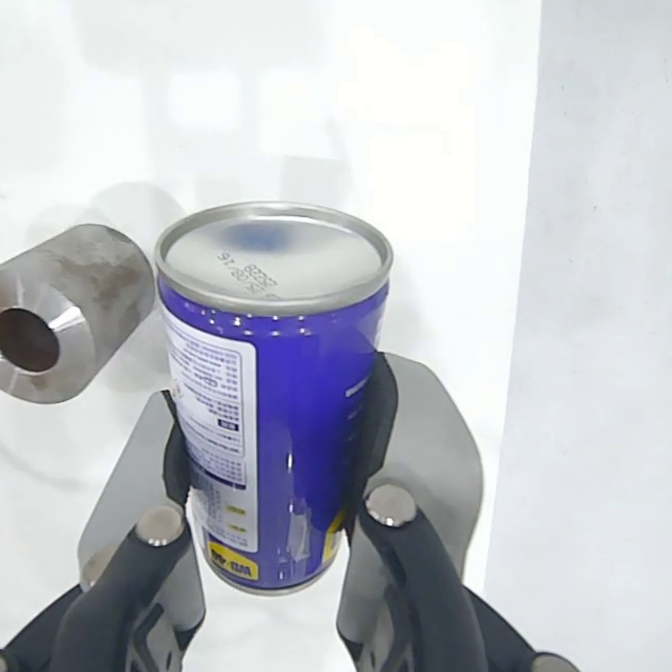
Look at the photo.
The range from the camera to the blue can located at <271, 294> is 8.5 cm.
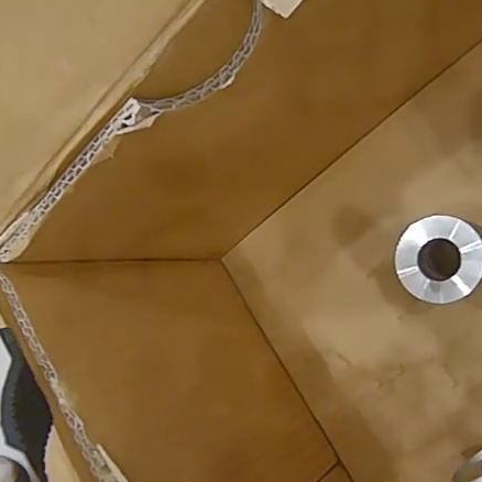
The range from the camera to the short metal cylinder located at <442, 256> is 23.4 cm.
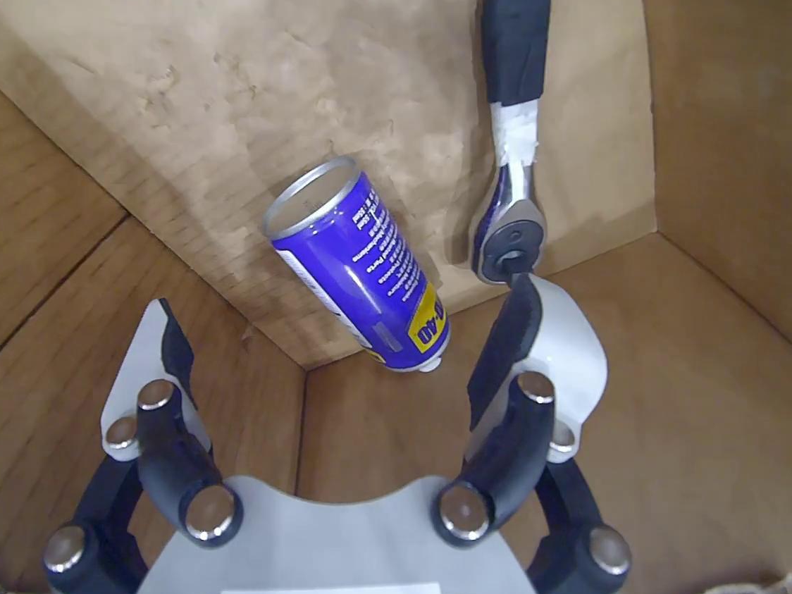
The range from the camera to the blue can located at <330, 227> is 11.8 cm.
